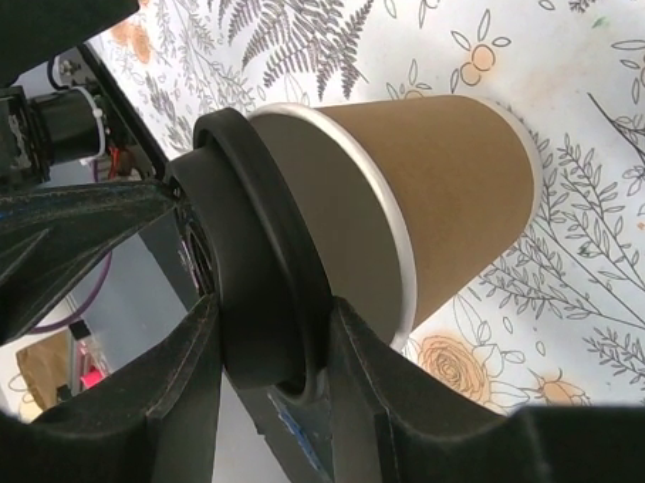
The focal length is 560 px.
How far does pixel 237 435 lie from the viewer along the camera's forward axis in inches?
20.03

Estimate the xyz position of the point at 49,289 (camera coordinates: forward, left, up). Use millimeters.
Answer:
(176, 89, -16)

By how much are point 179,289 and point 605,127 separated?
1.309 feet

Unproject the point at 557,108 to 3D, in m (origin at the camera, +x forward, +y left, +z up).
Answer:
(0.194, -0.080, 0.045)

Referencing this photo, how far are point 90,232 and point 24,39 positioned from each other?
90 mm

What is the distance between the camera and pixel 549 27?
18.8 centimetres

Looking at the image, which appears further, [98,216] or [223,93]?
[223,93]

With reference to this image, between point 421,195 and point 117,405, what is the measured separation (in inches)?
4.12

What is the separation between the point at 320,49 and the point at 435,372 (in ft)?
0.555

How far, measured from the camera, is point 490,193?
183 mm

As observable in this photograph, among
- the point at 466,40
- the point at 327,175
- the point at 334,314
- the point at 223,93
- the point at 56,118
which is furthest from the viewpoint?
the point at 56,118

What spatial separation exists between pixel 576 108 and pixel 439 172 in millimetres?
60

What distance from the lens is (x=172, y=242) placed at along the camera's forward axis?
19.00 inches

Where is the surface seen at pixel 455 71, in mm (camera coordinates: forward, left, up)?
(219, -51, 66)

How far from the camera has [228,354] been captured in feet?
0.337

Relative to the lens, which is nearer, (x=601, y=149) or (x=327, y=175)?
(x=327, y=175)

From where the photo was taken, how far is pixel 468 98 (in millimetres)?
215

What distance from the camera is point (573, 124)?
0.632 feet

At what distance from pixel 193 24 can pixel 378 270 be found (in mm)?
261

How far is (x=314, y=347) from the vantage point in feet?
0.441

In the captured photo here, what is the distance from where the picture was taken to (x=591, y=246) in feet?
0.662

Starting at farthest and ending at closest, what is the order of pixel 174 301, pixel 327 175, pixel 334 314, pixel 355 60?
pixel 174 301 > pixel 355 60 > pixel 327 175 > pixel 334 314

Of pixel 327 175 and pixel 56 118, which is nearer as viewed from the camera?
pixel 327 175
